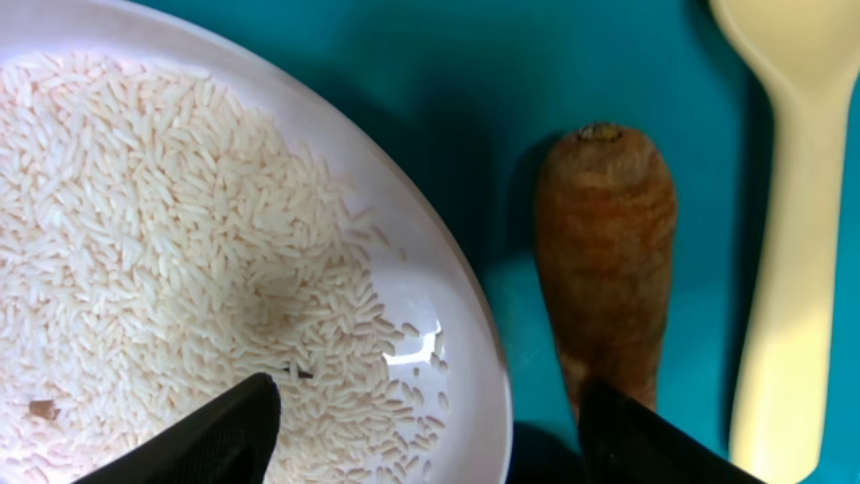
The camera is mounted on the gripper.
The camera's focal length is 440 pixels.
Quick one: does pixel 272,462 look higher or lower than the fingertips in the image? lower
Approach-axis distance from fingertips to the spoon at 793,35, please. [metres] 0.016m
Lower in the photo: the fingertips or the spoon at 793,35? the fingertips
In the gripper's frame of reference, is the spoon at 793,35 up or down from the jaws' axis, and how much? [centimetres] 7.2cm up
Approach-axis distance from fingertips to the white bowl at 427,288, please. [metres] 0.018m
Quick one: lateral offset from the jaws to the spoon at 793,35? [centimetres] 6.6cm to the right
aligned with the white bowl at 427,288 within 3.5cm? yes
